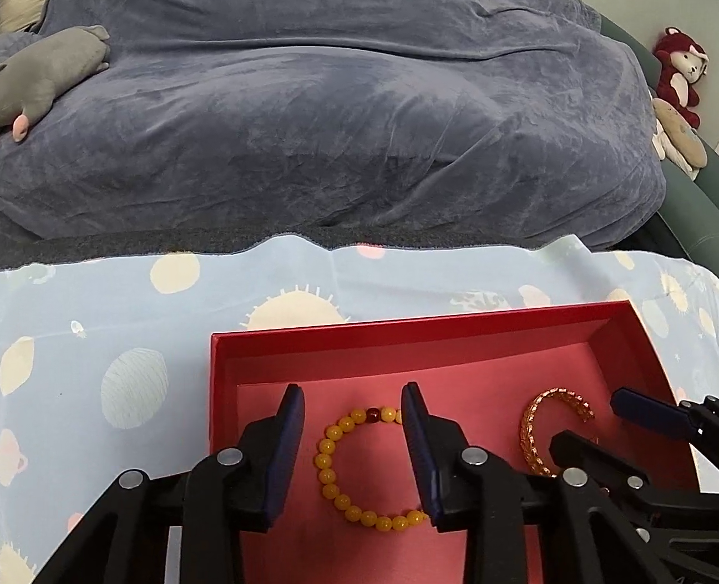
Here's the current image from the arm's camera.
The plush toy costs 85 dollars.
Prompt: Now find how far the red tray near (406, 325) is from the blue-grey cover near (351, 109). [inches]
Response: 20.8

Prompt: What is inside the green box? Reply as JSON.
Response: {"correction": "the box is red, not green", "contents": ["yellow bead bracelet", "gold-coloured bracelet"]}

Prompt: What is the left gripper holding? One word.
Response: Nothing

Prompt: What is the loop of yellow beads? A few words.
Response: A beaded bracelet

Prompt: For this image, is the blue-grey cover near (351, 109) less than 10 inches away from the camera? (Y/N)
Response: N

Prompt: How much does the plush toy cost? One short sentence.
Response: The plush toy costs 85 dollars.

